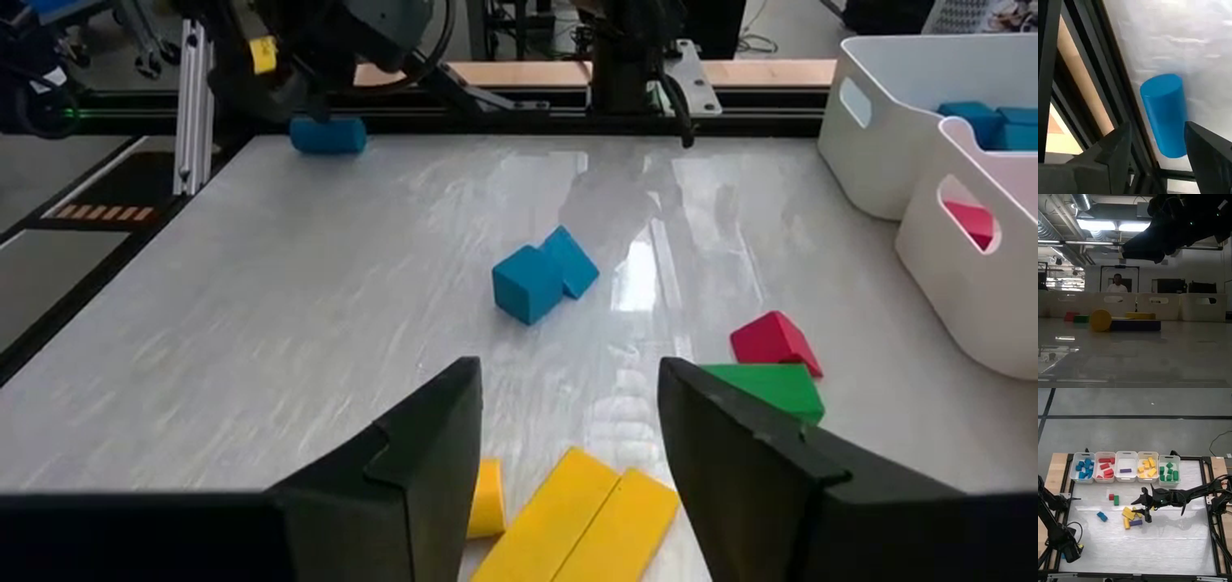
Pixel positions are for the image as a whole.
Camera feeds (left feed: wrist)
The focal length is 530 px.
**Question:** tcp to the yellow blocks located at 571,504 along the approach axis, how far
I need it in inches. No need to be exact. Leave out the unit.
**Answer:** 3

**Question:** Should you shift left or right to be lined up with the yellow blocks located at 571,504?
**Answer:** right

